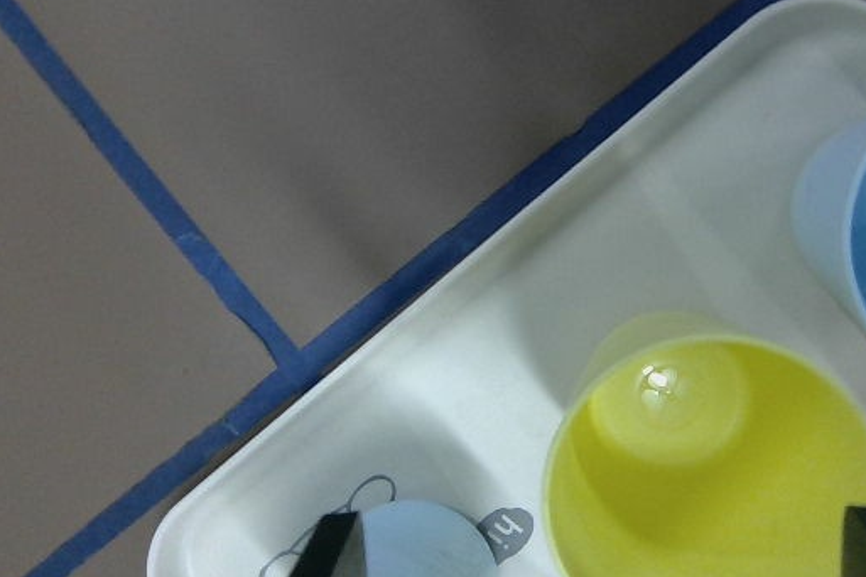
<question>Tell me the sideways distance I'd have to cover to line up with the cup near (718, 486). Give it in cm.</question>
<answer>It comes to 3.9 cm to the right.</answer>
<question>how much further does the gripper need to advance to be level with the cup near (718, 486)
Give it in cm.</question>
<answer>6.3 cm or so.</answer>
